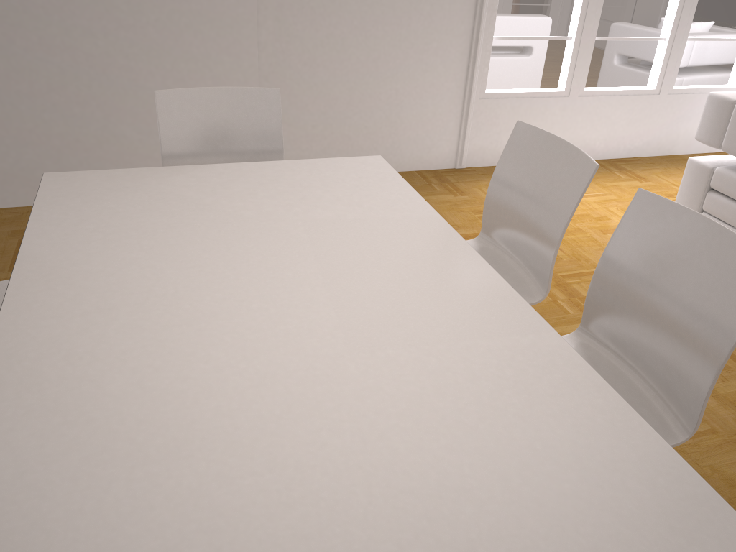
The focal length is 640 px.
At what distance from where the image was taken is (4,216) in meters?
3.46

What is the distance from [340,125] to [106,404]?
3.20 m

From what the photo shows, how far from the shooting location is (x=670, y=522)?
3.31ft

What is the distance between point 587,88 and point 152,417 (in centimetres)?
432

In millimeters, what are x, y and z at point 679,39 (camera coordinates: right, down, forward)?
(2272, -1629, 4646)

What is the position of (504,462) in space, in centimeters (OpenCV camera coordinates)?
(24, 35, 110)

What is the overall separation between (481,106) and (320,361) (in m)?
3.45

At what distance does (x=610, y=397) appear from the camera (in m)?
1.27

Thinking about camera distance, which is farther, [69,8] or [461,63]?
[461,63]

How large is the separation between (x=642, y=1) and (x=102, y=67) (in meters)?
3.59

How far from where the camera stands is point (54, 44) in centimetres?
326

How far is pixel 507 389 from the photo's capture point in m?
1.27

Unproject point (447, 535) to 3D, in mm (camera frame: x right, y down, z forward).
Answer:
(120, 413, 962)

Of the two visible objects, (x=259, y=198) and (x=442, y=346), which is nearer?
(x=442, y=346)

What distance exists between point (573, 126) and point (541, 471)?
13.3ft

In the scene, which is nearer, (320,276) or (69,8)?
(320,276)

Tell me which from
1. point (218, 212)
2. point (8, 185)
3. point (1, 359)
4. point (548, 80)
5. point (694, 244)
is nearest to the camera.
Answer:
point (1, 359)

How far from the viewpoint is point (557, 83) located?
4555 millimetres

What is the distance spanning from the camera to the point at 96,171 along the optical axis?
7.14 feet

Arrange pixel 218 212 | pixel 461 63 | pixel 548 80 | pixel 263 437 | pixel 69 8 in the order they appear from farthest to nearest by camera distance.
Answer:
pixel 548 80, pixel 461 63, pixel 69 8, pixel 218 212, pixel 263 437

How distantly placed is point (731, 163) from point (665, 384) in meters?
2.26

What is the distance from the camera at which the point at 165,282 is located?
1.56 meters

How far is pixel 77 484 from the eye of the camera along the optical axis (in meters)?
1.01
